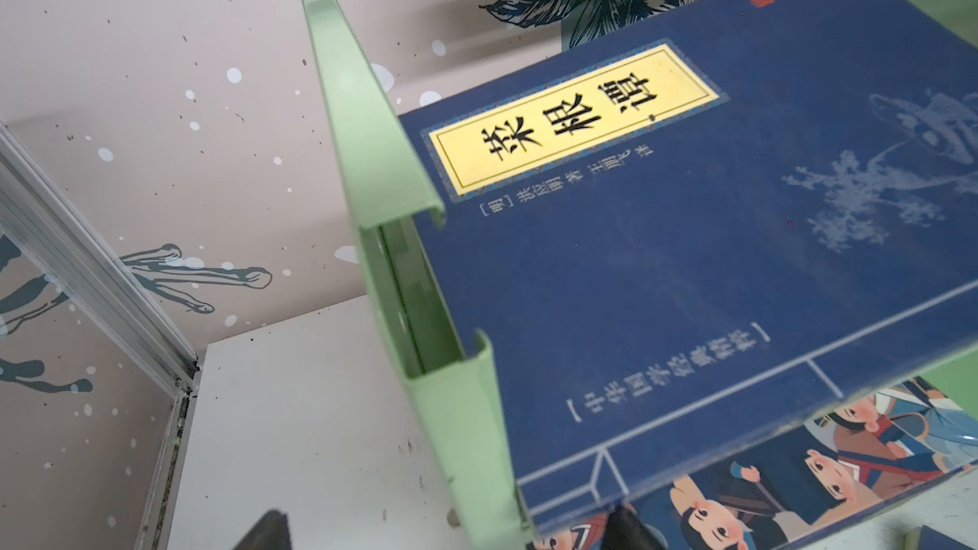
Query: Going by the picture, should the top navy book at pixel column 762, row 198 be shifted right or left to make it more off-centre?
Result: right
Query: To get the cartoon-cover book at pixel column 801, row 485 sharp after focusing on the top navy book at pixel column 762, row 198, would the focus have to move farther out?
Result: yes
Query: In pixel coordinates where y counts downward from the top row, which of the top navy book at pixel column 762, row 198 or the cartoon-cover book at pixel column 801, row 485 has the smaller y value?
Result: the top navy book
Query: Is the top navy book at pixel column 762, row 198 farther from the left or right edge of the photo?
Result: left
